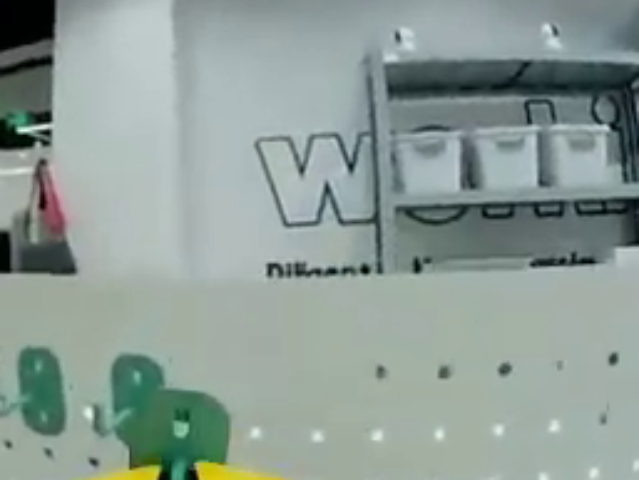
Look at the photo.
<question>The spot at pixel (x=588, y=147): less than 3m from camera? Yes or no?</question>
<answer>yes</answer>
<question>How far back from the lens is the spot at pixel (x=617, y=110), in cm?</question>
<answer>252.8cm</answer>
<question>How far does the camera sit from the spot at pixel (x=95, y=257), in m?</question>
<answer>2.450m</answer>
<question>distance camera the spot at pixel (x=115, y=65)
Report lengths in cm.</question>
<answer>244.4cm</answer>
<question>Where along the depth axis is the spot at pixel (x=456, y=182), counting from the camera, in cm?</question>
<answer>208.0cm</answer>
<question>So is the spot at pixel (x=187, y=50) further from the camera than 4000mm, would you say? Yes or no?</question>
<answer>no</answer>
